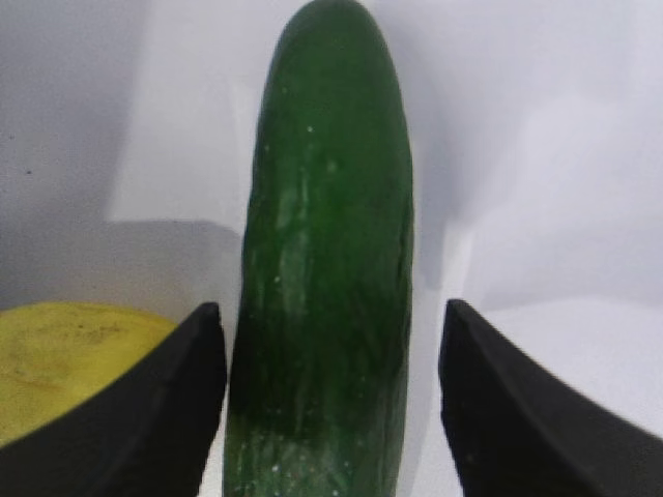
For the TCP to aim directly at the cucumber located at (323, 259), the required in-plane correction is 1 millimetre to the left and 26 millimetres up.
The estimated depth of the cucumber located at (323, 259) from the camera is 101 millimetres.
